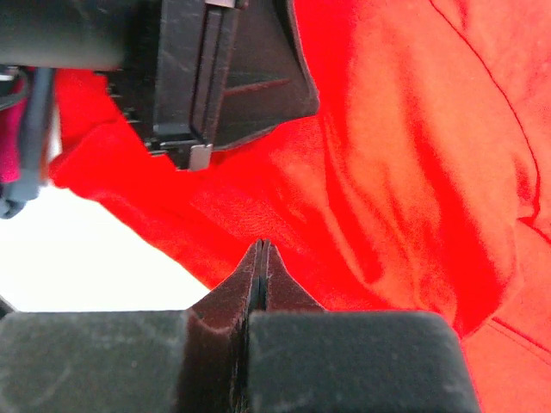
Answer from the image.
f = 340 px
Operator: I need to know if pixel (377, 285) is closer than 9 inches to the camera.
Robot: yep
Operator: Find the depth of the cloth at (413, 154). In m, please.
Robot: approx. 0.173 meters
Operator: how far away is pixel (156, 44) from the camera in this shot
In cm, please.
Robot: approx. 8.4 centimeters
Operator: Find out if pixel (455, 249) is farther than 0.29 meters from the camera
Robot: nope
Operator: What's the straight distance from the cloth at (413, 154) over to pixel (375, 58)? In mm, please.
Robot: approx. 52 millimeters
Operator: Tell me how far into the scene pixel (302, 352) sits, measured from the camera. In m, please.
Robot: approx. 0.032 meters
